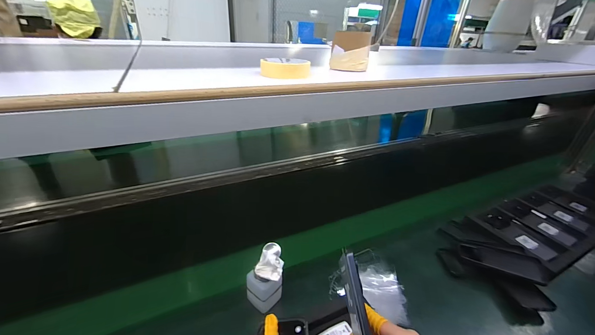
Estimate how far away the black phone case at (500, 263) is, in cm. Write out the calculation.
Edges: (458, 245), (553, 277)
Actual span ≈ 23.7 cm
Span in the image = sqrt((553 - 458)^2 + (277 - 245)^2) = 100 px
Focal length ≈ 260 px
Distance from the camera = focal length * actual span / span in the image = 260 * 23.7 / 100 = 61.6 cm
